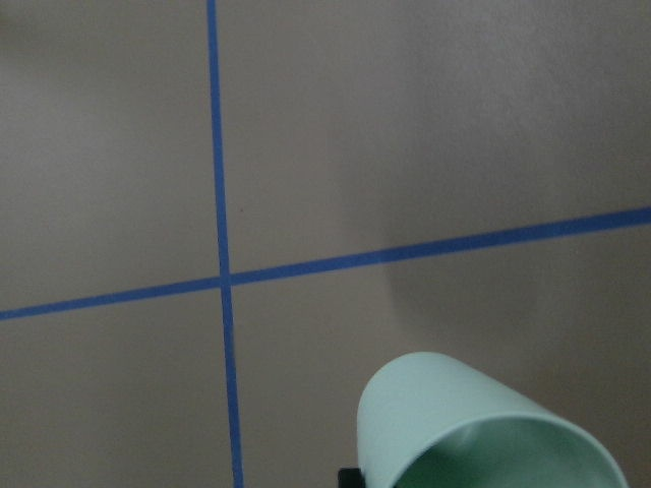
Of the spot at pixel <16, 367> and the spot at pixel <258, 291>, the more remote from the camera is the spot at pixel <16, 367>.
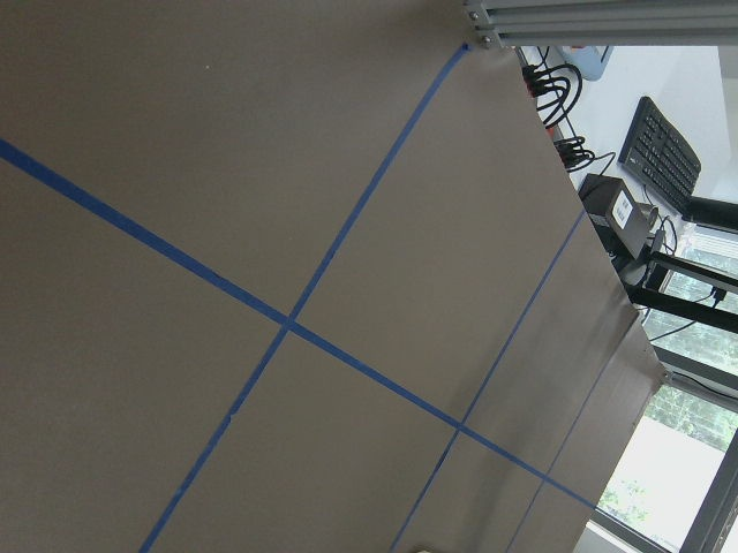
Of the spot at pixel <196, 427> and the spot at pixel <69, 483>, the more remote from the camera is the spot at pixel <196, 427>.
